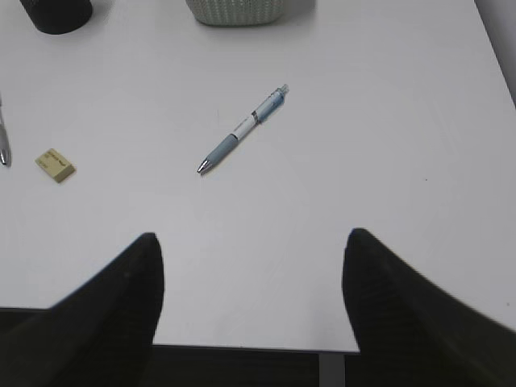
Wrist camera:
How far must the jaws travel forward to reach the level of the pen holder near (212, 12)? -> 42.0 centimetres
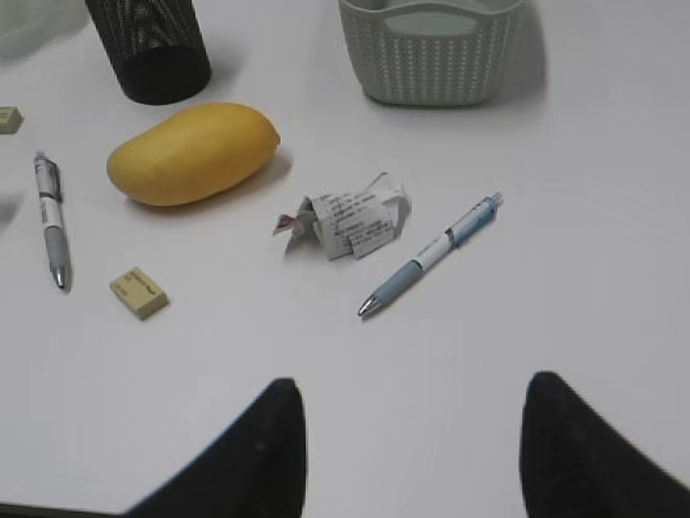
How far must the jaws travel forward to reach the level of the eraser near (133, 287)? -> 27.8 centimetres
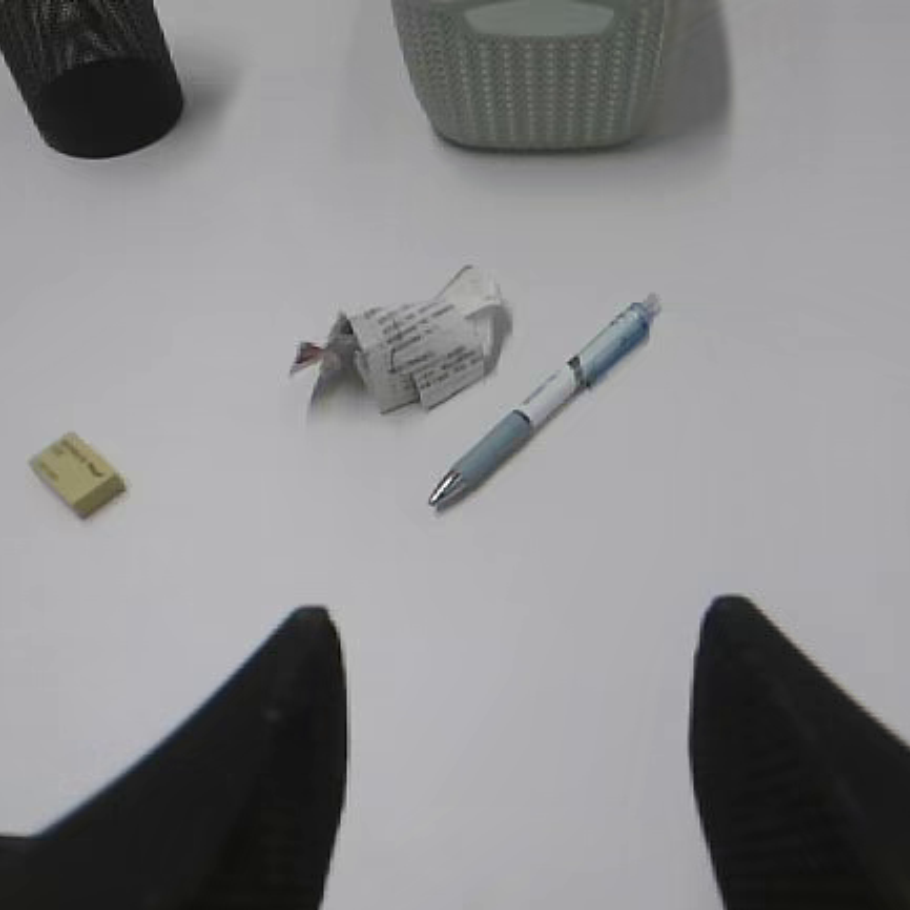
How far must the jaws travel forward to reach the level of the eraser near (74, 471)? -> 27.3 centimetres
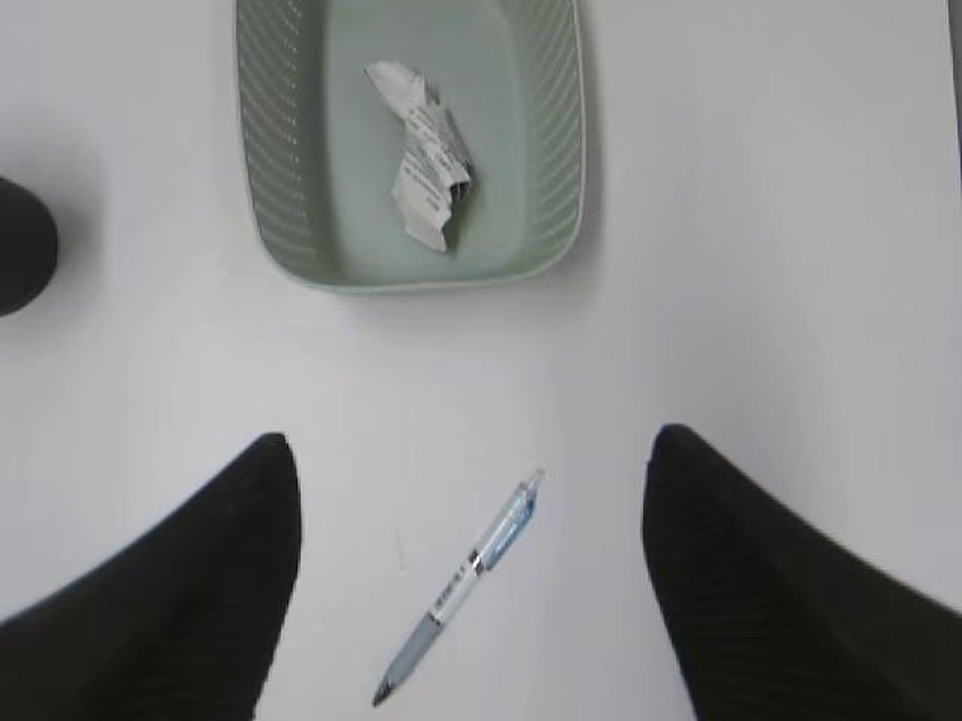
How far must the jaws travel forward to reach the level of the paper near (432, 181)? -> 28.4 centimetres
